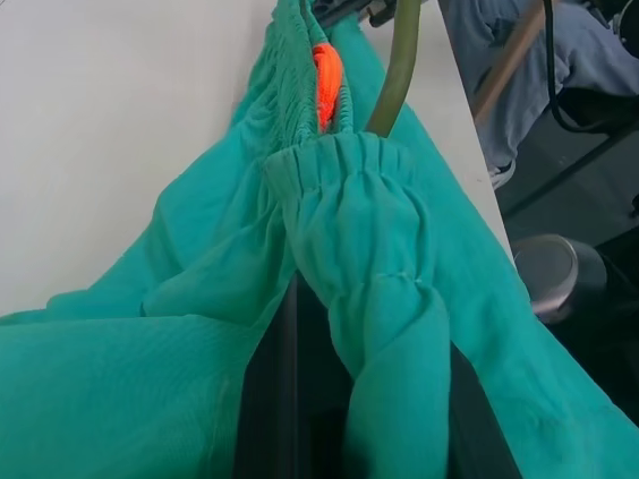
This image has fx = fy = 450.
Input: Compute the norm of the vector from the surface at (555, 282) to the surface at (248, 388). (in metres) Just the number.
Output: 0.430
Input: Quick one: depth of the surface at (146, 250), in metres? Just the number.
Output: 0.184
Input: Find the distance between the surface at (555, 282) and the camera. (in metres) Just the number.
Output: 0.424
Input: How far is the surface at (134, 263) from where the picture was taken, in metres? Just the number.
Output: 0.180
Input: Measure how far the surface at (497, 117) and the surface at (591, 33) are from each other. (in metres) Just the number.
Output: 0.247
